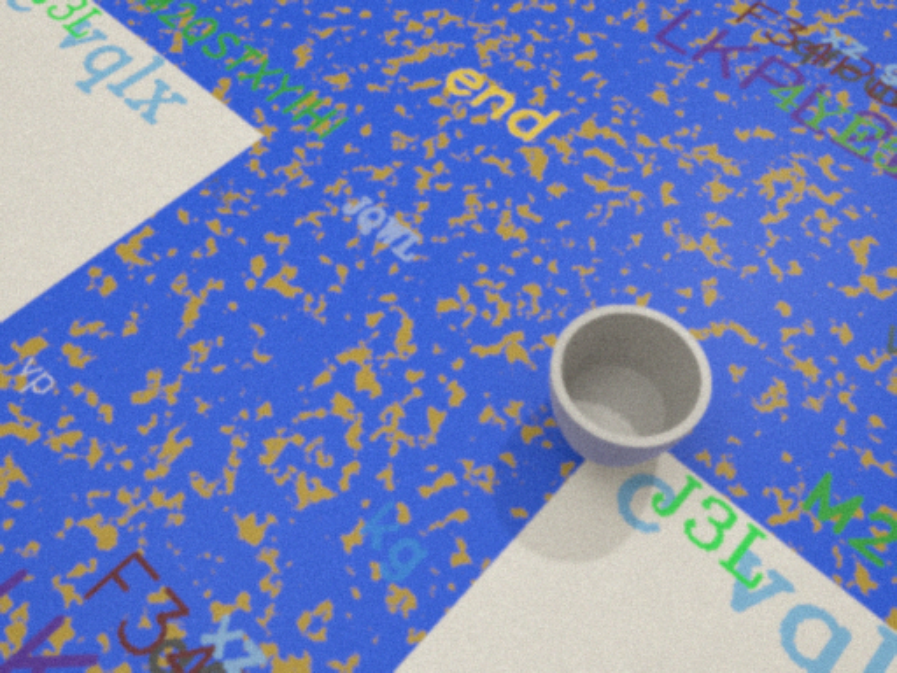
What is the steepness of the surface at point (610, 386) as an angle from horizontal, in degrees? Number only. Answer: 0
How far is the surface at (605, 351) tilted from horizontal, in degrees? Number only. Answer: 77
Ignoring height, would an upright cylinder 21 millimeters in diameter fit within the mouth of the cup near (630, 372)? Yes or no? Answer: Yes
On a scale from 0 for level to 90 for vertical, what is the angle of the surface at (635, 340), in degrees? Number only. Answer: 80
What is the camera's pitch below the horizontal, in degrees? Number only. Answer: 60
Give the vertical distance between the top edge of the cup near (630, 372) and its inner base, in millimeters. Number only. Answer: 27
